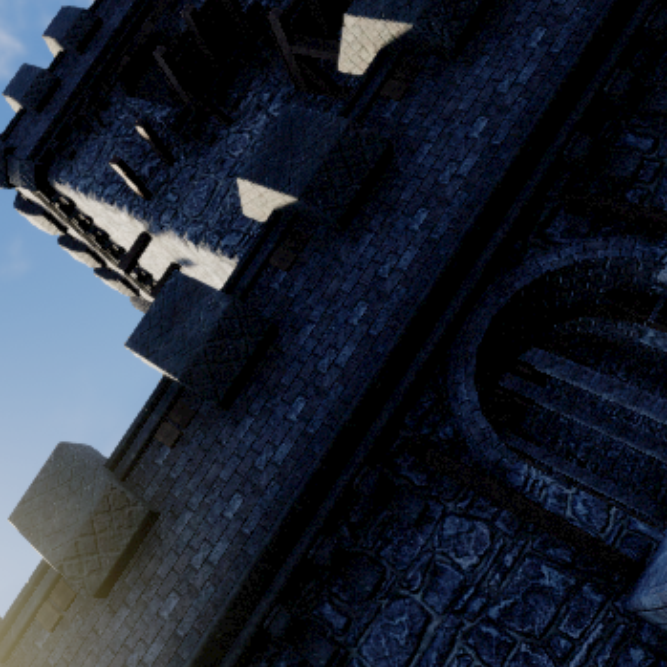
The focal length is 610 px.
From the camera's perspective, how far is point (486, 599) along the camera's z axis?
6910 millimetres

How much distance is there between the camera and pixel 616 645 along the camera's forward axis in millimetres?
6469

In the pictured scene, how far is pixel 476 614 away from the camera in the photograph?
270 inches

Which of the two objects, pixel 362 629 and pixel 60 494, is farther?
pixel 60 494

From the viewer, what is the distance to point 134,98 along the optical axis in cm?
1927

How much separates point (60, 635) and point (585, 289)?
8.43m

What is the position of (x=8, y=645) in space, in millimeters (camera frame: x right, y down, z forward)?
(-4487, 4314, 7471)

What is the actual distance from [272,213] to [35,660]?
7.24 m

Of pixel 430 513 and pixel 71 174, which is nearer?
pixel 430 513

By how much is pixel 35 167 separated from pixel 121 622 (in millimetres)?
16486

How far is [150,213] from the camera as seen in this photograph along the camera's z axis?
683 inches

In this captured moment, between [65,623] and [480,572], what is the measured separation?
17.7 ft

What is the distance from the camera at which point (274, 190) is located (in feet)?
29.2

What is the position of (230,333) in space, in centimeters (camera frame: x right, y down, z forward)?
(-144, 1, 820)

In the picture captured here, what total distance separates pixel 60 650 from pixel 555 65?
33.4 feet

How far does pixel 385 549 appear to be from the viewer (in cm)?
739

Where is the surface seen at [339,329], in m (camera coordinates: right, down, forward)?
(0.02, -0.02, 8.26)

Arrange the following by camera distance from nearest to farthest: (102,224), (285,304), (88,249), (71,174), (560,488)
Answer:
(560,488)
(285,304)
(71,174)
(102,224)
(88,249)

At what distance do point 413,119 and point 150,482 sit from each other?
6350mm

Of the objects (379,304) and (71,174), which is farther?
(71,174)

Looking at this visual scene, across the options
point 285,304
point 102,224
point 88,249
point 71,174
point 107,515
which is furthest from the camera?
point 88,249

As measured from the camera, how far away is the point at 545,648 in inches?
259

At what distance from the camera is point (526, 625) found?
6714mm
